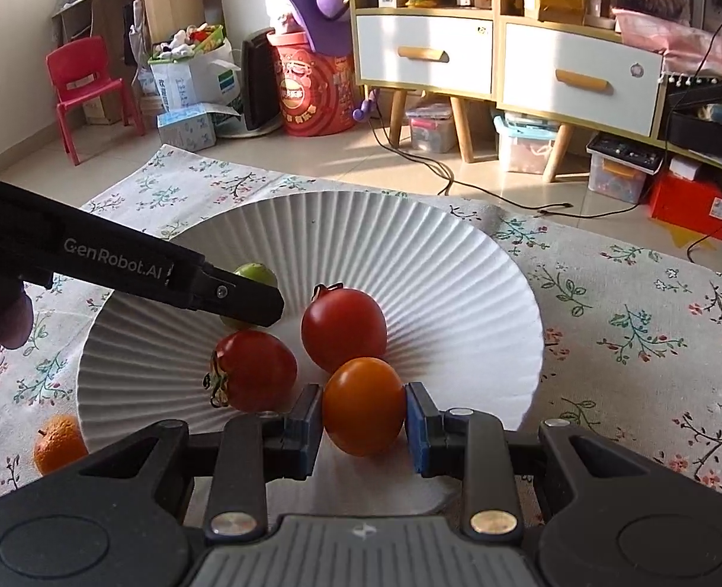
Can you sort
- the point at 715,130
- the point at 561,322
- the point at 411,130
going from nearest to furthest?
the point at 561,322
the point at 715,130
the point at 411,130

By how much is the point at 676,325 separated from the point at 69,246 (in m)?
0.285

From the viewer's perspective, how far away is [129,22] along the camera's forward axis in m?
1.328

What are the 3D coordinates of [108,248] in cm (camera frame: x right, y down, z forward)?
(-6.5, -1.2, 10.1)

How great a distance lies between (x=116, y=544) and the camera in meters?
0.044

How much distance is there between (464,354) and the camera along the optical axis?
18.4 cm

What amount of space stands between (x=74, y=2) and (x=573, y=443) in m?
2.367

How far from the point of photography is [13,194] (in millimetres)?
79

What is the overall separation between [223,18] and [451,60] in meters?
1.105

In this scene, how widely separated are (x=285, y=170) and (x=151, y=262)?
1.103m

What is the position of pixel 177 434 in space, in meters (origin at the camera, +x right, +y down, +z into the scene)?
(-0.038, 0.029, 0.083)

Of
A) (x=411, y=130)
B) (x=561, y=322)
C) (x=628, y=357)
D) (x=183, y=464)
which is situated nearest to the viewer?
(x=183, y=464)

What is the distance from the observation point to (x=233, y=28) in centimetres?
149.0

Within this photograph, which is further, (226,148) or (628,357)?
(226,148)

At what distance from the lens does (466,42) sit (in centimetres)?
88.2

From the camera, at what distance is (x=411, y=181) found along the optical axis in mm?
1052

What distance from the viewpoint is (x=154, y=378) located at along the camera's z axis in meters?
0.186

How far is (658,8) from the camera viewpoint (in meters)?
0.741

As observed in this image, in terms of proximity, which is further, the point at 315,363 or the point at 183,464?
the point at 315,363

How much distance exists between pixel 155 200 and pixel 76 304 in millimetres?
142

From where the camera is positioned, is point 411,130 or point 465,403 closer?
point 465,403

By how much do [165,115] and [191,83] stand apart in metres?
0.145

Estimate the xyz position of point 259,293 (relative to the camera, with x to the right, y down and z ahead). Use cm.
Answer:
(-3.5, 0.0, 14.9)
